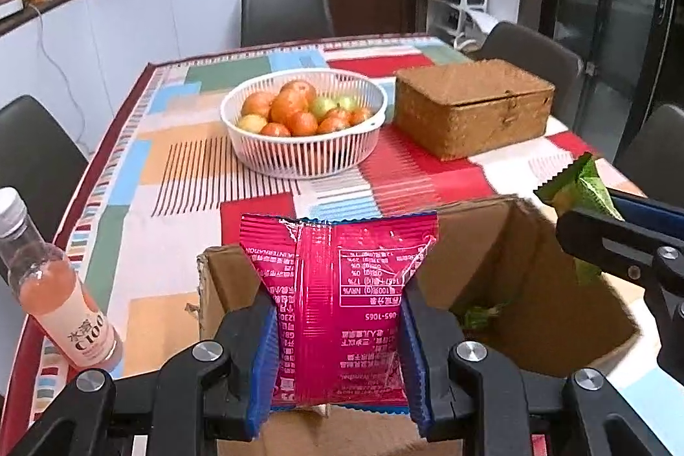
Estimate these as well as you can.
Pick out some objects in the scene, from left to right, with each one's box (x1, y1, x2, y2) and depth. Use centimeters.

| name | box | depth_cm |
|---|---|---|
| white plastic fruit basket | [220, 68, 387, 179] | 52.6 |
| orange fruit | [240, 91, 275, 119] | 63.6 |
| orange fruit | [269, 90, 307, 125] | 59.9 |
| orange fruit | [286, 111, 318, 137] | 53.4 |
| green fruit | [309, 96, 338, 122] | 60.3 |
| orange fruit | [316, 114, 349, 134] | 54.4 |
| brown wicker box | [393, 60, 554, 160] | 53.6 |
| dark gray chair | [476, 21, 584, 126] | 83.0 |

